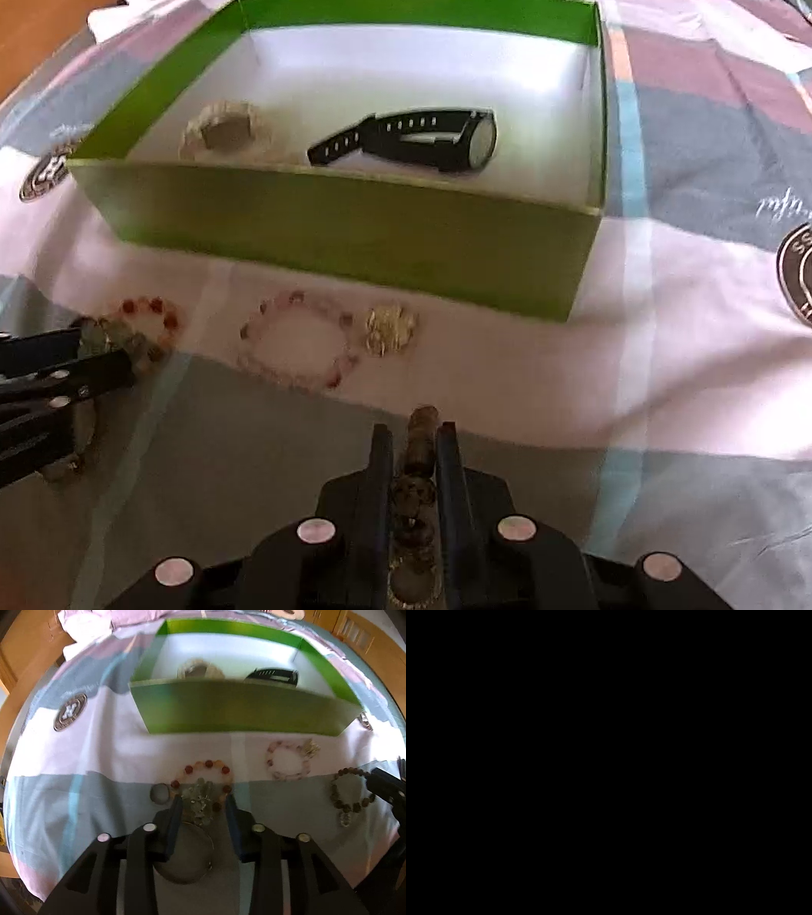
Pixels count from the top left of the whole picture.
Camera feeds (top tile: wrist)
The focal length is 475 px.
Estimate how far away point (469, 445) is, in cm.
18.2
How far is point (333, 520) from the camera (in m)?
0.081
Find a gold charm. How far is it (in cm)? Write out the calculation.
Pixel: (390, 327)
Edges: (361, 330), (415, 330)
Size in the image = 415 - 361 = 54 px
True size ≈ 2.5 cm
Depth = focal length * true size / size in the image = 475 * 2.5 / 54 = 22.0 cm
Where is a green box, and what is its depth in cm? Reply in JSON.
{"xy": [346, 233], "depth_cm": 19.5}
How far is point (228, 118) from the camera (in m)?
0.261
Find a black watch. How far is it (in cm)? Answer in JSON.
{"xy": [415, 140], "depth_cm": 25.4}
